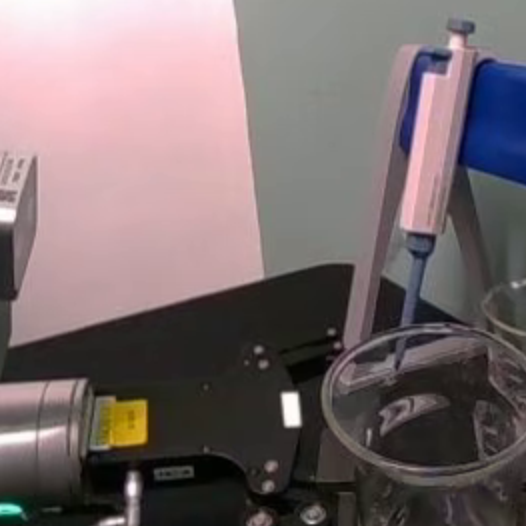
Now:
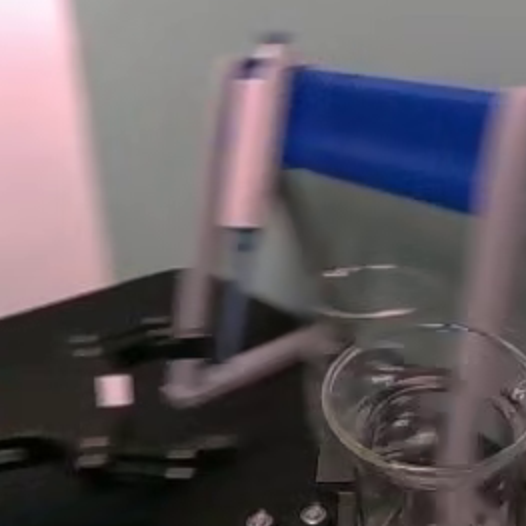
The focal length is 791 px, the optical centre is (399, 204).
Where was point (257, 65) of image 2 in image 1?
[437, 59]
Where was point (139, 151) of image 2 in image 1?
[297, 143]
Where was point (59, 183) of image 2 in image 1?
[218, 172]
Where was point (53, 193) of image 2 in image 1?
[212, 182]
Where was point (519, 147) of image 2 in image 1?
out of view
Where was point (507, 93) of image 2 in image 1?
out of view
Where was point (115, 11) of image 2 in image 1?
[278, 1]
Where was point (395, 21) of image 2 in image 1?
out of view
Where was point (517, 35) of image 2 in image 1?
out of view
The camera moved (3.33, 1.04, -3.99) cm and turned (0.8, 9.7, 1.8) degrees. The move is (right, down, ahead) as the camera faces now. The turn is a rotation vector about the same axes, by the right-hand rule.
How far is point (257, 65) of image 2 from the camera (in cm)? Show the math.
Match in image 1: (437, 59)
Lens distortion: small
With the camera's turn undone = (437, 59) rotated by (-0.8, -9.7, -1.8) degrees = (298, 70)
Shift in x = 298 - 257 = 41 px
Pixels from centre = 298 - 399 = -101 px
Depth = (focal length · move right - pixels from centre · move ahead) / shift = (791 · 3.33 - (-101) · (-3.99)) / 41 = (2634.03 - 402.99) / 41 = 2231.04 / 41 = 54.4 cm
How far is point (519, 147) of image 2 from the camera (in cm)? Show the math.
Match in image 1: out of view, so can't triangulate
Depth by eye ≈ 40.1 cm
